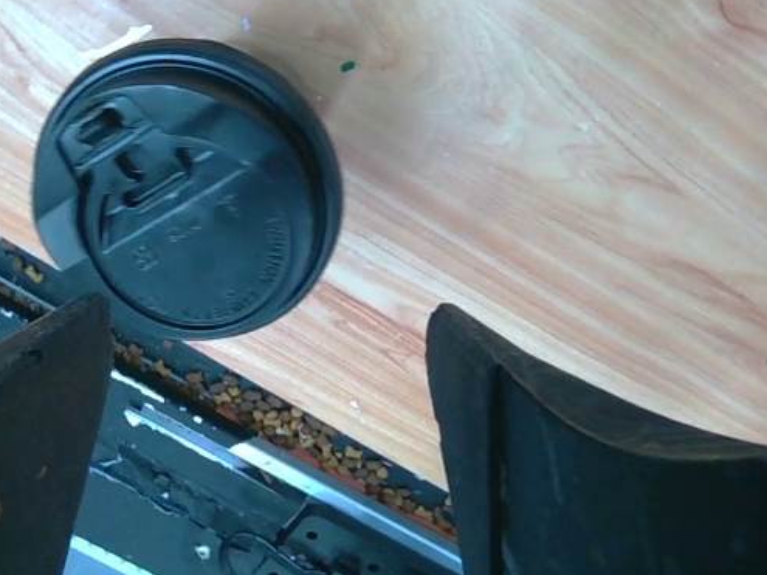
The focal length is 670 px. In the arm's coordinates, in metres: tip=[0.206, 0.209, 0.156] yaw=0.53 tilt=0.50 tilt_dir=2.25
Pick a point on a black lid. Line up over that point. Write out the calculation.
Black lid: at (188, 179)
Spot straight below the gripper: (284, 246)
Error right in the image ~ -0.025 m
Error up in the image ~ 0.018 m
Image right, in the arm's axes = (cos(yaw), sin(yaw)) = (cos(0.53), sin(0.53)) = (0.863, 0.506)
Image up, in the arm's axes = (-sin(yaw), cos(yaw)) = (-0.506, 0.863)
Move = error right * image right + error up * image up = -0.025 * (0.863, 0.506) + 0.018 * (-0.506, 0.863) = (-0.031, 0.003) m
New position = tip + move = (0.206, 0.209) + (-0.031, 0.003) = (0.175, 0.212) m
Distance to move = sqrt((-0.031)**2 + 0.003**2) = 0.031 m
Already lined up (within 0.02 m)? 0.031 >= 0.02, so no
